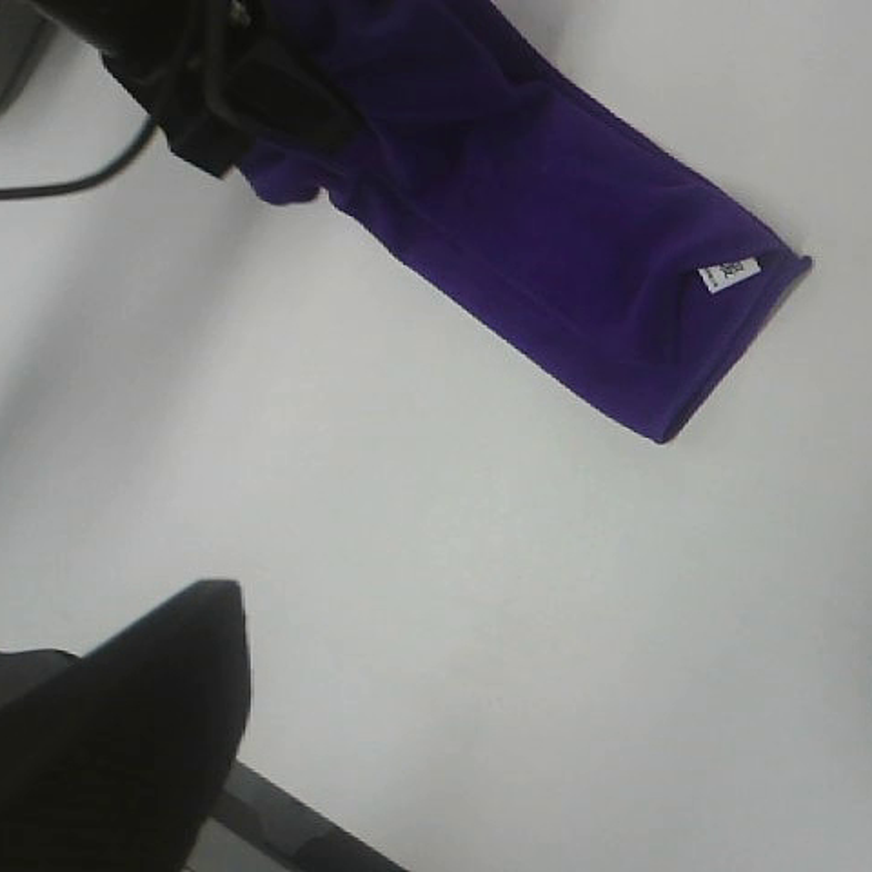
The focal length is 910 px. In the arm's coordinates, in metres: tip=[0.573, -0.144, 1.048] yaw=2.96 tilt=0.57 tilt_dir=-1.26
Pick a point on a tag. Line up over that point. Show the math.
Tag: at (720, 277)
Where the gripper would land: (739, 556)
Gap right in the image ~ -0.003 m
Gap up in the image ~ 0.121 m
Image right, in the arm's axes = (cos(yaw), sin(yaw)) = (cos(2.96), sin(2.96)) = (-0.984, 0.181)
Image up, in the arm's axes = (-sin(yaw), cos(yaw)) = (-0.181, -0.984)
Move = gap right * image right + gap up * image up = -0.003 * (-0.984, 0.181) + 0.121 * (-0.181, -0.984) = (-0.019, -0.120) m
Goal = tip + move = (0.573, -0.144) + (-0.019, -0.120) = (0.554, -0.264) m
Length of the move = sqrt((-0.019)**2 + (-0.120)**2) = 0.121 m
Lined up before moving (within 0.02 m)? 0.121 >= 0.02, so no
